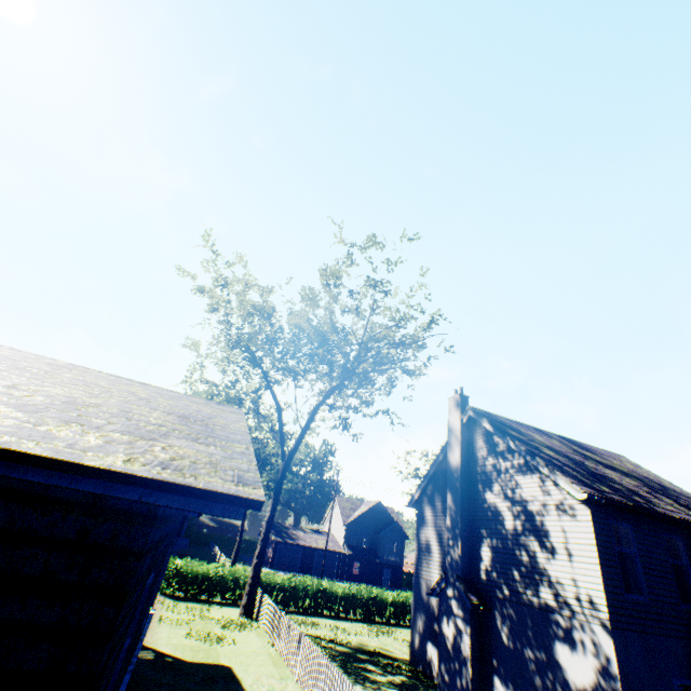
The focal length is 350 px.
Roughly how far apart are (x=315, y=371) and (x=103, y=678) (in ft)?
72.2

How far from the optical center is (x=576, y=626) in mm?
10344

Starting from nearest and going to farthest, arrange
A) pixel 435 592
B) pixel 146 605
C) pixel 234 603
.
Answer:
pixel 146 605 → pixel 435 592 → pixel 234 603

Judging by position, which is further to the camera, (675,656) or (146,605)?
(675,656)

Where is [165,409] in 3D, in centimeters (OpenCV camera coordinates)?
(-236, 84, 453)

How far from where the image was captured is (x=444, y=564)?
53.3 ft

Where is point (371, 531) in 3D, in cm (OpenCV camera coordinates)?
(406, 2860, 5306)

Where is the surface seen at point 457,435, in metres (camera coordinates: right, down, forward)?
(5.62, 4.53, 17.38)

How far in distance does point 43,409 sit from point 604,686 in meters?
14.3

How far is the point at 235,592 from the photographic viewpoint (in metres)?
22.3

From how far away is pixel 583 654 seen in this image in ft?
32.6

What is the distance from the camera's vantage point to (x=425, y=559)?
17.5m

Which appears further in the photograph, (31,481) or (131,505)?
(131,505)

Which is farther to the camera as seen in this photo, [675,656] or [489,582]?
[489,582]

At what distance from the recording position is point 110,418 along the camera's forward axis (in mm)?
2977

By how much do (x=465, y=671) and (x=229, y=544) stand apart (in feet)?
203

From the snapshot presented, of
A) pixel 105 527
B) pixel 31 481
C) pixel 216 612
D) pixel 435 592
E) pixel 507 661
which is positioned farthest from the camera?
pixel 216 612

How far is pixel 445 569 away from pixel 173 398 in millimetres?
15671

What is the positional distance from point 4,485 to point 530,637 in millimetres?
15162

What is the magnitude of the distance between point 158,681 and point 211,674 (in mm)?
1819

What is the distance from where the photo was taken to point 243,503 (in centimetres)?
196

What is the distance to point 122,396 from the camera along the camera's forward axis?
4586 millimetres

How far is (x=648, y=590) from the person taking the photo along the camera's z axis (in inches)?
417
